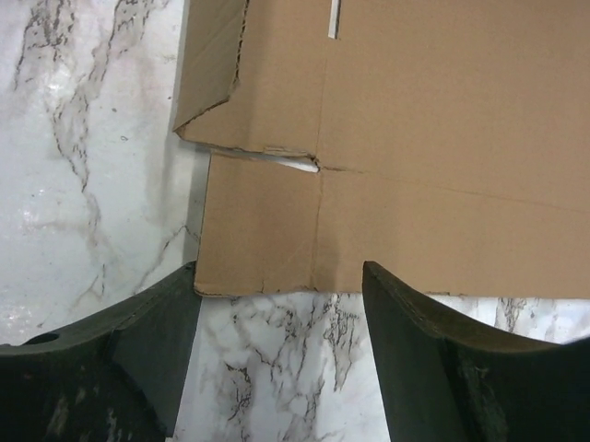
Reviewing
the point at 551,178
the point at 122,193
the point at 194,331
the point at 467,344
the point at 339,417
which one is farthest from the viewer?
the point at 551,178

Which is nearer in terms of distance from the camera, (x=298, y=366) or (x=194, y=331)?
(x=194, y=331)

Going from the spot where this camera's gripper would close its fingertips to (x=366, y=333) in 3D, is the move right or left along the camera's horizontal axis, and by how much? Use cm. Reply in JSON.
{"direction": "right", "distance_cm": 4.1}

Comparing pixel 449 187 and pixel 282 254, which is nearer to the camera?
pixel 282 254

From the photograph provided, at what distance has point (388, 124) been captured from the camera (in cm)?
18.3

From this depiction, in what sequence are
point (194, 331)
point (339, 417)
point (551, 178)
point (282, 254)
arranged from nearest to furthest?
point (194, 331) → point (282, 254) → point (339, 417) → point (551, 178)

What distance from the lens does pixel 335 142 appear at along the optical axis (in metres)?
0.173

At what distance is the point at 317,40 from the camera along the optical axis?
0.168m

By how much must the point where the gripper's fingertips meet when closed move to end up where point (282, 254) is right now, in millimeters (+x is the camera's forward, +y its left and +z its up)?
(15, 1, 5)

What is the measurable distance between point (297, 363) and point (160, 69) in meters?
0.144

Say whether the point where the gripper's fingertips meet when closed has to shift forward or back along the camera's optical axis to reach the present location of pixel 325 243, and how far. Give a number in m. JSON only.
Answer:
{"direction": "forward", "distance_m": 0.023}

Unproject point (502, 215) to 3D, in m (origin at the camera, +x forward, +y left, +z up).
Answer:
(0.214, -0.122, 0.005)

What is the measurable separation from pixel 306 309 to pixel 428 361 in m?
0.110

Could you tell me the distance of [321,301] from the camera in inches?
6.95

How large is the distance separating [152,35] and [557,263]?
263 mm

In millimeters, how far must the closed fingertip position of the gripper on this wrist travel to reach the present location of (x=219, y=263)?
27

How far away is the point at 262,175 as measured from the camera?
16.0 centimetres

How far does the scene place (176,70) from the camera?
0.482 feet

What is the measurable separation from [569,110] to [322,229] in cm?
19.2

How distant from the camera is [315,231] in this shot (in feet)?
0.559

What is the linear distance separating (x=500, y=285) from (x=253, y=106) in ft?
0.576

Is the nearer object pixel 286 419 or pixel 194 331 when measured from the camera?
pixel 194 331

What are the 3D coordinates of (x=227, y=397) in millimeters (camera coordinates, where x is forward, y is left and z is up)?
(162, 32, -78)

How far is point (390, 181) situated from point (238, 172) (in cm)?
7.8

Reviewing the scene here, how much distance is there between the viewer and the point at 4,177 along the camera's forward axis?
12.8 cm

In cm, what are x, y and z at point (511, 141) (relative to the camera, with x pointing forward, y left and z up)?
(21.5, -12.8, 5.0)

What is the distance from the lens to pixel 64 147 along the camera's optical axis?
0.441 ft
